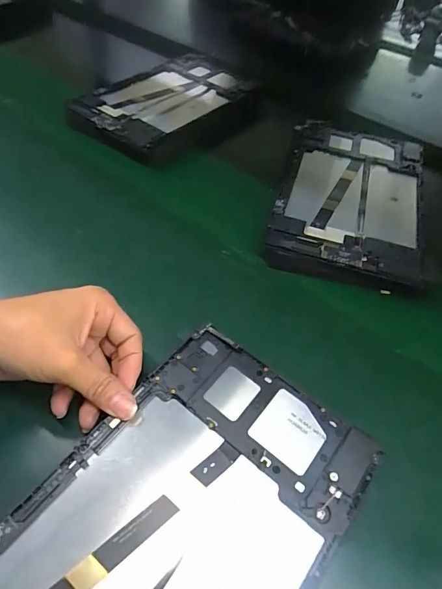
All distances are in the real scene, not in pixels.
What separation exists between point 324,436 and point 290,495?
0.143ft

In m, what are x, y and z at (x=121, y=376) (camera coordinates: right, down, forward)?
(-0.065, 0.054, 0.261)

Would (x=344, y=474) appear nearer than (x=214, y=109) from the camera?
Yes

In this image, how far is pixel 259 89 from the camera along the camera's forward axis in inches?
22.21

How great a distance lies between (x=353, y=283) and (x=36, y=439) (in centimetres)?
29.1

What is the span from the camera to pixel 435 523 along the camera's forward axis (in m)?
0.246

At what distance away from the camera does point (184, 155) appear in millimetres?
494

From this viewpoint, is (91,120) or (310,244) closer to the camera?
(310,244)

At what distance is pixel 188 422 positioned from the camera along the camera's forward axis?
39.4 centimetres

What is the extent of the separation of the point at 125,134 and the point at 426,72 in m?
0.633

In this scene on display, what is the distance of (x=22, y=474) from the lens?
0.869ft

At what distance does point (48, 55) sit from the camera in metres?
0.727

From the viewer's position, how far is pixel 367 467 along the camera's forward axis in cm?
24.2

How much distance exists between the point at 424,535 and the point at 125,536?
0.179 m

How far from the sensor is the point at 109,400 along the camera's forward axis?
24.9 cm

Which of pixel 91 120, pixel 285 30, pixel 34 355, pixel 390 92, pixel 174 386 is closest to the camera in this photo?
pixel 34 355

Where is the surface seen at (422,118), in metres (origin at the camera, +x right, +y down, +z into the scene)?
(0.377, -0.329, 0.741)

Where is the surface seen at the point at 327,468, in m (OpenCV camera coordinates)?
(0.065, 0.106, 0.242)

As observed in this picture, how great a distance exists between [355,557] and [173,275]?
0.268m

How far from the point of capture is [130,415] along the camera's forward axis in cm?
24.9

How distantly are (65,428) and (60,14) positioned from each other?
2.802 ft

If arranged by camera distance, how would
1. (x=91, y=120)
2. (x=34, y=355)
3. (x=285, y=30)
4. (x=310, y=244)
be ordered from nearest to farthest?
1. (x=34, y=355)
2. (x=310, y=244)
3. (x=91, y=120)
4. (x=285, y=30)
